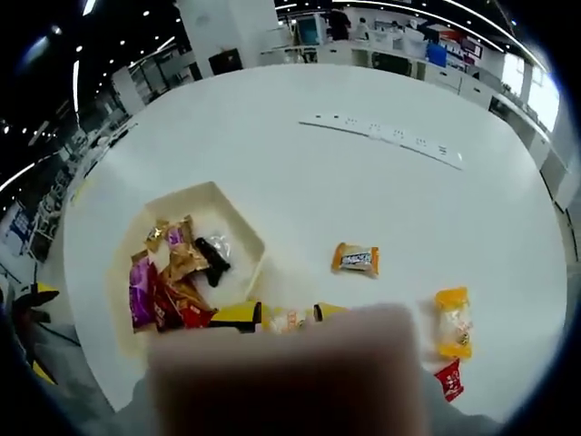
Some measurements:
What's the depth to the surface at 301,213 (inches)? 8.0 in
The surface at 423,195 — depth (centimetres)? 19.6 cm
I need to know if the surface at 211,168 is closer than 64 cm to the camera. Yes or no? Yes
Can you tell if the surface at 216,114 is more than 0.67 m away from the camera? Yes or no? No
